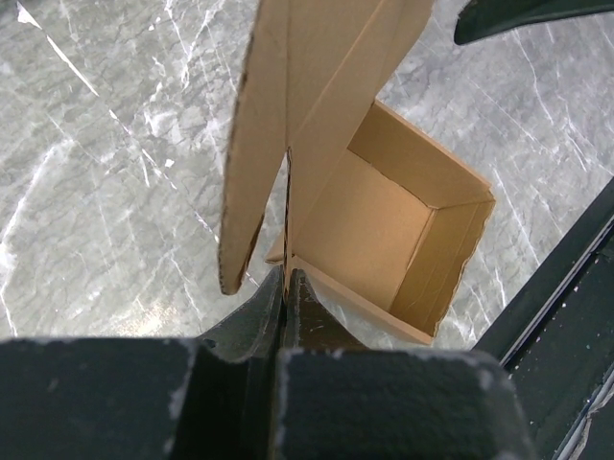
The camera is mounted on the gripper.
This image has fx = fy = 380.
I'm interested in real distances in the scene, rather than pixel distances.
The distance of the spot at (64, 138) from the spot at (428, 48) is about thirty-two centimetres.
The scene depth at the spot at (64, 138) is twenty-seven centimetres.
The distance from the spot at (554, 380) to the spot at (484, 46) is thirty-two centimetres.
The distance of the spot at (91, 323) from the spot at (61, 395) is about twenty-four centimetres.
